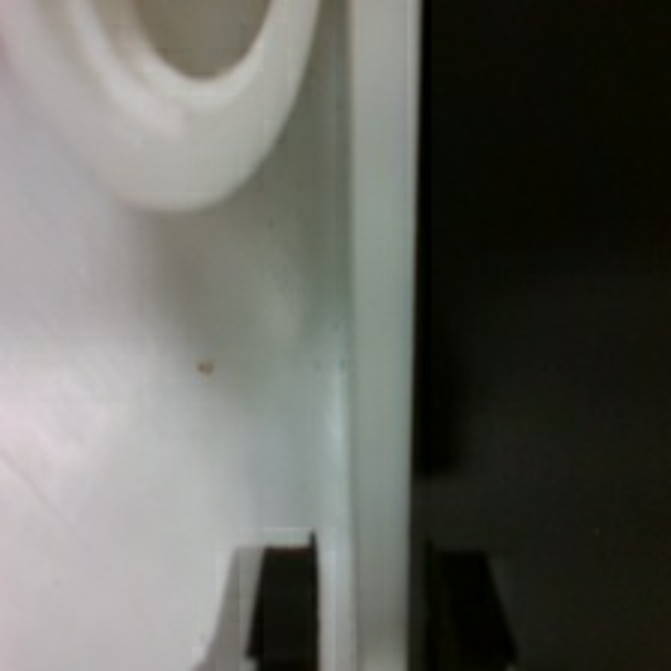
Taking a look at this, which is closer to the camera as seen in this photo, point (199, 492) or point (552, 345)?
point (552, 345)

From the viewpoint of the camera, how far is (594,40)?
79mm

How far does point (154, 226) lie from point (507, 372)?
0.059 metres

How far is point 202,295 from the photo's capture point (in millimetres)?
84

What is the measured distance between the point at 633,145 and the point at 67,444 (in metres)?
0.108

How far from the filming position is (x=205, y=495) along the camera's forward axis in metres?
0.093

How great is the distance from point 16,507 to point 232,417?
4.3 cm

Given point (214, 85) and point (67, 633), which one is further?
point (67, 633)

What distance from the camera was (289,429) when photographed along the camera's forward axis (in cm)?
9.1

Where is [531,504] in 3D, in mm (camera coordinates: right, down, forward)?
(31, 16, 77)

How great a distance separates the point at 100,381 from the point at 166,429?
13 mm

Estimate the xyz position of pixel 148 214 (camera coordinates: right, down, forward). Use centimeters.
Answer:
(-3.3, -1.1, 8.1)

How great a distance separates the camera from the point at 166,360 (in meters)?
0.087

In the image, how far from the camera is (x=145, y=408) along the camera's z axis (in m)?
0.089

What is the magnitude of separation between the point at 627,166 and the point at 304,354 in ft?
0.199

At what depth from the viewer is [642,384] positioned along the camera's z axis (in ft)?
0.307

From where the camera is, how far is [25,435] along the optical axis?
0.089 m

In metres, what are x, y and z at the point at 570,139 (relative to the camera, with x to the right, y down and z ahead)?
(0.040, -0.019, 0.082)

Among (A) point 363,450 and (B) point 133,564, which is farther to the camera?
(B) point 133,564

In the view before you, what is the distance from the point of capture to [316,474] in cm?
9.3
